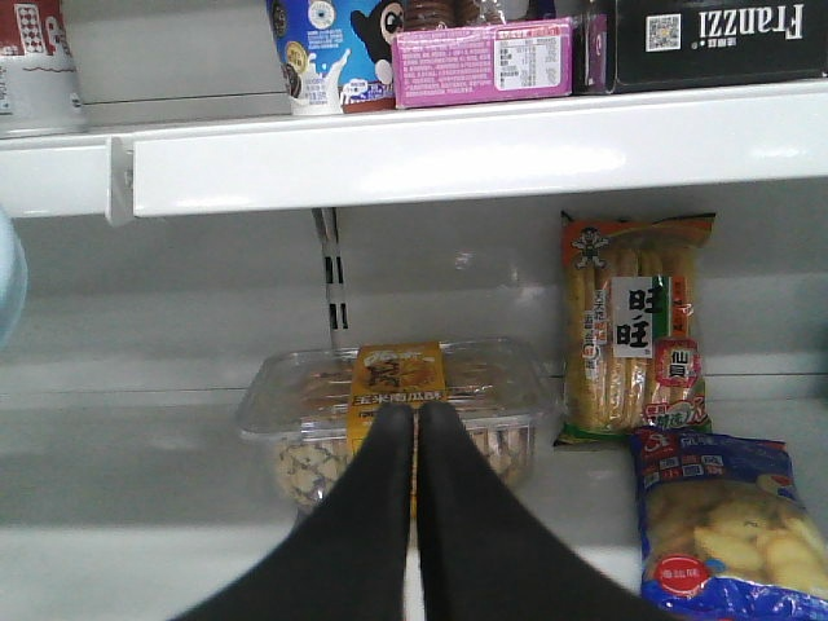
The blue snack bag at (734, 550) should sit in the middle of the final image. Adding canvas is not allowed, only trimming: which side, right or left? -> left
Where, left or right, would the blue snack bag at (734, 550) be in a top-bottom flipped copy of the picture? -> right
